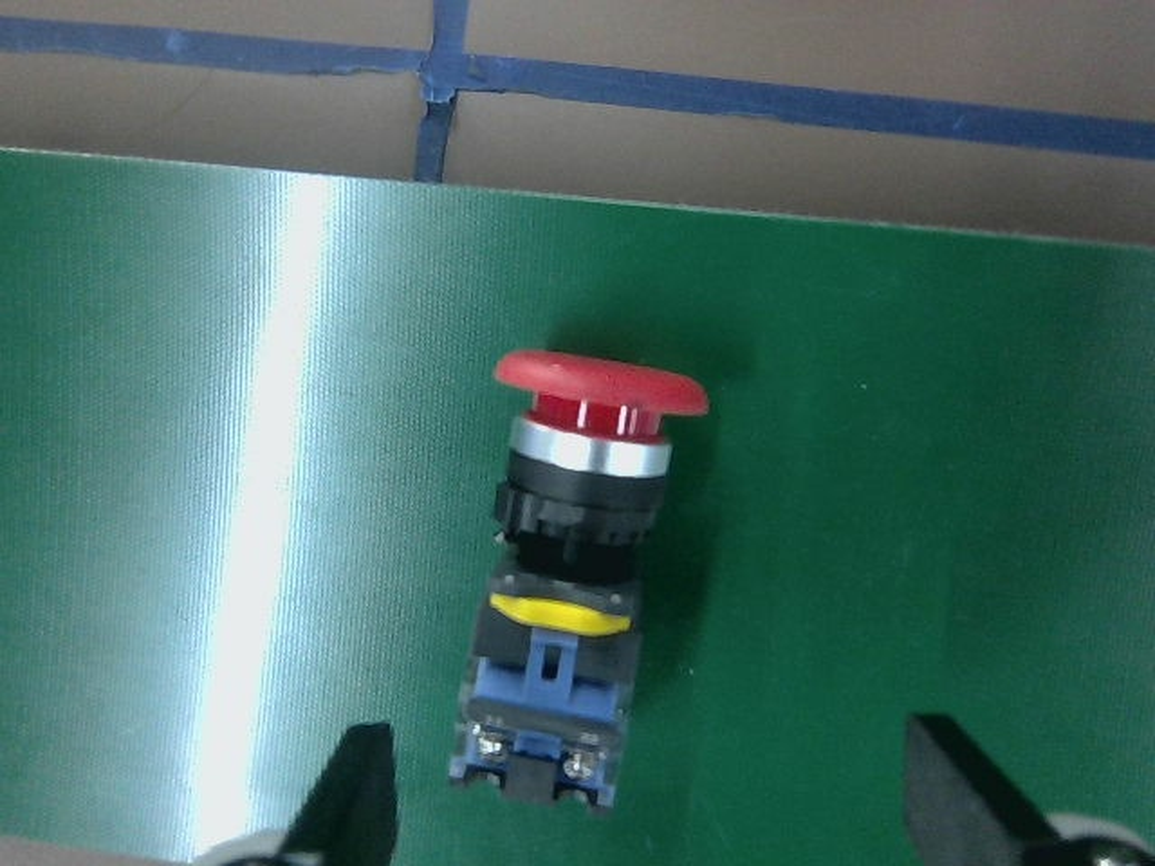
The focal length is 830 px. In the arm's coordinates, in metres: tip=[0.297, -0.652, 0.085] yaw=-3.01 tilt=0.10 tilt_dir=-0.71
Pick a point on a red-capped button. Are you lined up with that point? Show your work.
Red-capped button: at (596, 388)
Going straight down, the gripper lands at: (644, 715)
Gap right in the image: about -0.007 m
Gap up in the image: about 0.068 m
Image right, in the arm's axes = (cos(yaw), sin(yaw)) = (cos(-3.01), sin(-3.01)) = (-0.991, -0.131)
Image up, in the arm's axes = (-sin(yaw), cos(yaw)) = (0.131, -0.991)
Move = gap right * image right + gap up * image up = -0.007 * (-0.991, -0.131) + 0.068 * (0.131, -0.991) = (0.016, -0.066) m
New position = tip + move = (0.297, -0.652) + (0.016, -0.066) = (0.313, -0.718) m
Distance to move = sqrt(0.016^2 + (-0.066)^2) = 0.068 m
Lined up (within 0.02 m)? 0.068 >= 0.02, so no
